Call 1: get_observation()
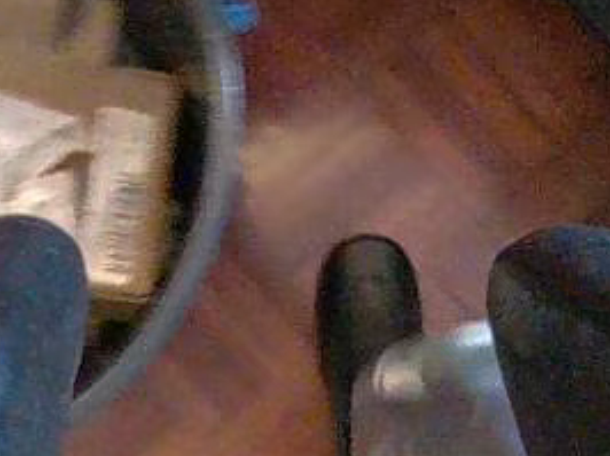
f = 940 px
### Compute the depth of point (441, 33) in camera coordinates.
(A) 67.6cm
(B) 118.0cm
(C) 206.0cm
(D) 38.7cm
A

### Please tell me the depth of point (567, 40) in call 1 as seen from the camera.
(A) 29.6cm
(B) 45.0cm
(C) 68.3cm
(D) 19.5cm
C

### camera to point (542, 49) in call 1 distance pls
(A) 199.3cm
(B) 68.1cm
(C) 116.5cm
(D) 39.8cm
B

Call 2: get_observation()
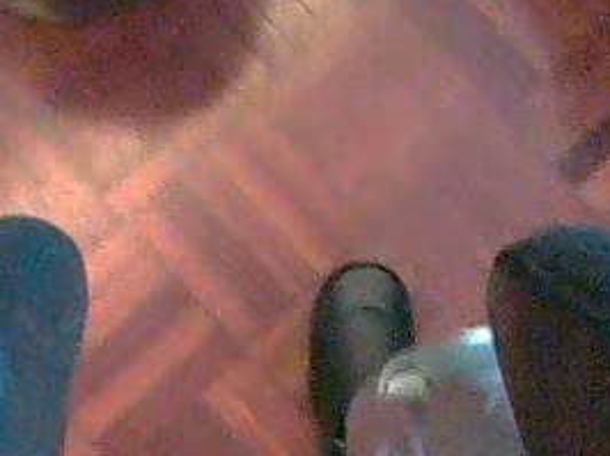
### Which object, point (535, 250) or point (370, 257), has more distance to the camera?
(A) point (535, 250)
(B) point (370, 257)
B

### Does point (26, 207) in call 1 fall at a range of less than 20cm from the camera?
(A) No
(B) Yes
A

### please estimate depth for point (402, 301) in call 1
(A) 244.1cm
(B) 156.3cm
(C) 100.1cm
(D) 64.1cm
D

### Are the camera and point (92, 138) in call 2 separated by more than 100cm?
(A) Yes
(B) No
B

